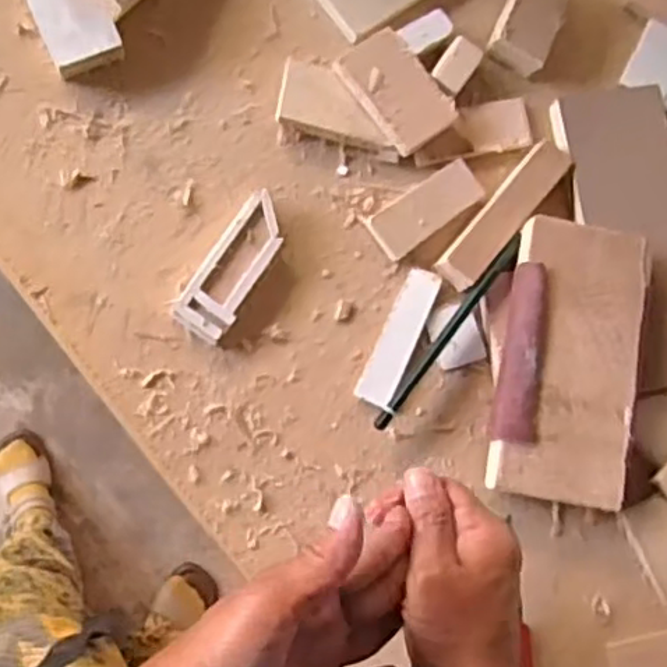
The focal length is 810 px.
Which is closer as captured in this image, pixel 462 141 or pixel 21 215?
pixel 21 215

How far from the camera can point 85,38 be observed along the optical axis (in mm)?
443

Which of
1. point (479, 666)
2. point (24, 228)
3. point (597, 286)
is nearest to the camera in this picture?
point (479, 666)

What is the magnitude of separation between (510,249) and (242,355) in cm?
16.5

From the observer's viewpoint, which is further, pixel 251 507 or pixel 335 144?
pixel 335 144

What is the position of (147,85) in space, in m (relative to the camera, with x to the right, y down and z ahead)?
(-0.109, -0.143, 0.467)

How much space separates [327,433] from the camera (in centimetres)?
45.7

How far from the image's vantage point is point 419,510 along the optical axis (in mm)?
362

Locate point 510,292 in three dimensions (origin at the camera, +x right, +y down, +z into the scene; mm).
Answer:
(97, -22, 480)

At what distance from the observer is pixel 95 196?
0.45 metres

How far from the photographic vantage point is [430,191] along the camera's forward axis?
490 millimetres

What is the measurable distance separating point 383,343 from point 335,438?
0.06 m

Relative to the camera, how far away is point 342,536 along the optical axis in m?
0.29

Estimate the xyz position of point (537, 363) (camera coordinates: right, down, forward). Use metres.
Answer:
(0.109, 0.017, 0.465)

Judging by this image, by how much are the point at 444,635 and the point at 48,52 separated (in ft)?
1.20

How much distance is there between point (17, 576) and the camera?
693 mm

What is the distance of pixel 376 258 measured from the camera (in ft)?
1.58

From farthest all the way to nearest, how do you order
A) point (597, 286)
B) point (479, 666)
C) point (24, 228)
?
point (597, 286) → point (24, 228) → point (479, 666)

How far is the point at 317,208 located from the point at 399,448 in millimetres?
146

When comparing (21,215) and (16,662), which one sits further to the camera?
(16,662)

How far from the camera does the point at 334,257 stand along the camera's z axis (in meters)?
0.48

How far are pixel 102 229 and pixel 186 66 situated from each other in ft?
0.36

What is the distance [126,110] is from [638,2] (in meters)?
0.34
